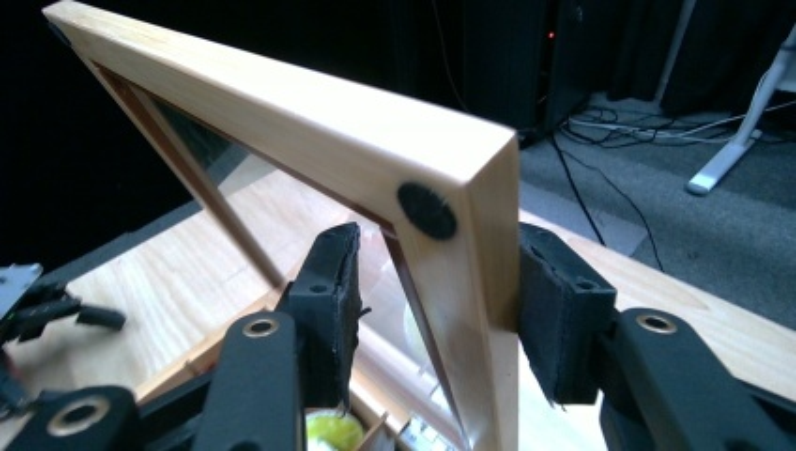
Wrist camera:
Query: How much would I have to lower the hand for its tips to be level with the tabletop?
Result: ~248 mm
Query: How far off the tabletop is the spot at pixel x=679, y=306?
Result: ~0 mm
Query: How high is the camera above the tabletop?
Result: ~327 mm
